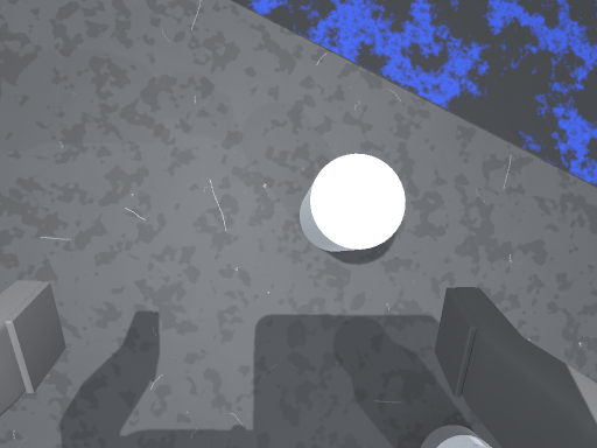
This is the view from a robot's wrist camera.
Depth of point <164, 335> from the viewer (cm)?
25.5 centimetres
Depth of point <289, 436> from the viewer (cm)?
25.5 centimetres
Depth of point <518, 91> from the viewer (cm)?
112.6 centimetres
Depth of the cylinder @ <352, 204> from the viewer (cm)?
19.5 centimetres
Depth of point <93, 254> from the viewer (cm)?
25.5 centimetres
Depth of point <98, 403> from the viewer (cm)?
24.9 centimetres
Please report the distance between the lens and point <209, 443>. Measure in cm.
25.2 centimetres
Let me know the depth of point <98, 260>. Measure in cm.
25.5 centimetres
